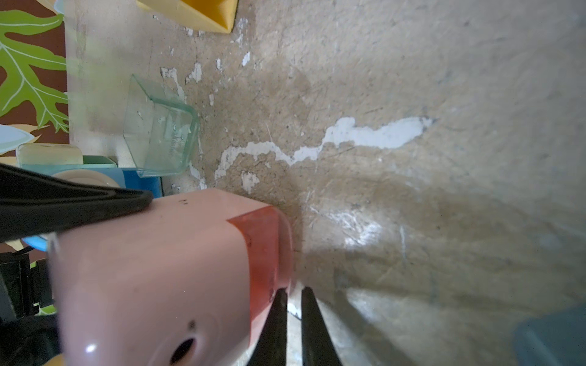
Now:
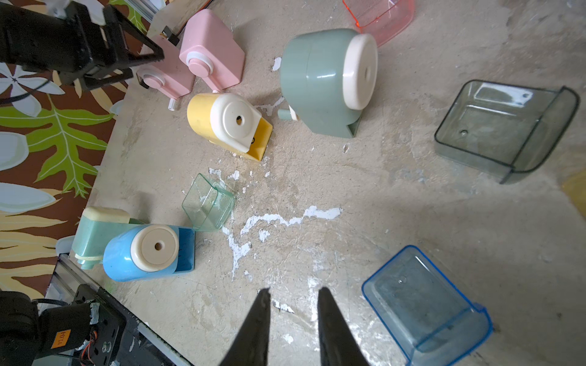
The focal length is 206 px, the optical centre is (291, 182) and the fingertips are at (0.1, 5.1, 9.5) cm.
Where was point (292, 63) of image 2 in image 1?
out of view
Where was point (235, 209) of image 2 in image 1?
[203, 137]
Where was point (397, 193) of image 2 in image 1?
out of view
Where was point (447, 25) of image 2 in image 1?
out of view
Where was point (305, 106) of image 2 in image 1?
out of view
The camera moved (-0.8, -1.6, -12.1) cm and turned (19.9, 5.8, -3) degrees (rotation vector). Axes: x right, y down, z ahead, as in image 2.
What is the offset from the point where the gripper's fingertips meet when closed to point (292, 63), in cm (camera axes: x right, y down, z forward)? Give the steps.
In image 1: out of view, so can't triangulate
Depth by eye ≈ 16.2 cm
Right of the camera ≈ 0.1 cm
Down from the camera ≈ -8.7 cm
Offset = (right, down, depth) - fingertips = (0.1, -8.7, 16.2) - (0.1, 5.1, 9.5) = (0.0, -13.8, 6.7) cm
Between the fingers? no
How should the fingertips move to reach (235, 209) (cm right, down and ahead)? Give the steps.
In image 1: (203, 137)
Lens distortion: small
With the camera's turn undone = (203, 137) rotated by (-19.9, -5.8, 3) degrees = (180, 204)
Parallax in x = 180 - 235 = -55 px
Pixels from centre = 180 - 291 = -111 px
Depth = (focal length × move right - pixels from centre × move ahead) / parallax = (206 × (-0.8) - (-111) × (-12.1)) / (-55) = (-164.8 - 1343.1) / (-55) = -1507.9 / (-55) = 27.4 cm
Right of the camera ≈ -7.4 cm
Down from the camera ≈ 3.4 cm
Offset = (right, down, depth) - fingertips = (-7.4, 3.4, 27.4) - (0.1, 5.1, 9.5) = (-7.5, -1.7, 17.9) cm
Between the fingers? no
